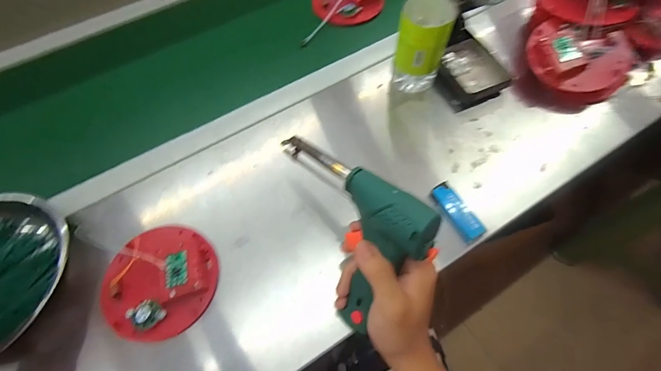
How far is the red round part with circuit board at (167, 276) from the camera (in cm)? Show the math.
Edge pixels: (102, 281), (218, 281)
Actual span: about 12.5 cm
Apparent span = 218 - 102 = 116 px
Focal length: about 330 px
Depth = focal length * actual span / apparent span = 330 * 12.5 / 116 = 35.6 cm
